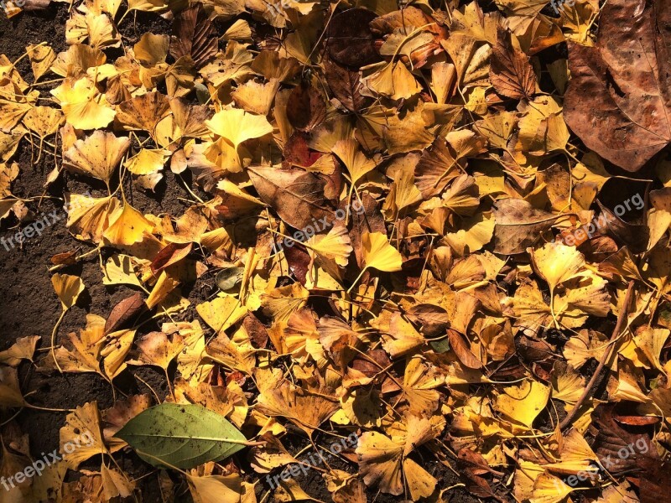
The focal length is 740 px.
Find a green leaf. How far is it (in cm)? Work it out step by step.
Position in the image: (180, 435)
Opposite edges: (117, 433), (246, 438)
Span in the image = sqrt((246 - 117)^2 + (438 - 433)^2) = 129 px
Real span ≈ 10.7 cm
Depth = focal length * real span / span in the image = 740 * 10.7 / 129 = 61.4 cm
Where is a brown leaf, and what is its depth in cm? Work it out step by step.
Position in the image: (292, 194)
Opposite edges: (247, 168), (333, 219)
Span in the image = sqrt((333 - 247)^2 + (219 - 168)^2) = 100 px
Real span ≈ 8.4 cm
Depth = focal length * real span / span in the image = 740 * 8.4 / 100 = 62.2 cm
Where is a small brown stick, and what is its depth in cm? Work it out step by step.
Position in the image: (603, 357)
Opposite edges: (564, 427), (633, 282)
Span in the image = sqrt((633 - 564)^2 + (427 - 282)^2) = 161 px
Real span ≈ 13.1 cm
Depth = focal length * real span / span in the image = 740 * 13.1 / 161 = 60.2 cm
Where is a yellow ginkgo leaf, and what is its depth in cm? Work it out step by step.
Position in the image: (96, 155)
Opposite edges: (63, 164), (130, 145)
Span in the image = sqrt((130 - 63)^2 + (164 - 145)^2) = 70 px
Real span ≈ 6.2 cm
Depth = focal length * real span / span in the image = 740 * 6.2 / 70 = 65.5 cm
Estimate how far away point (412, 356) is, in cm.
61.6
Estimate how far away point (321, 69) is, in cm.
65.2
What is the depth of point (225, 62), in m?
0.663
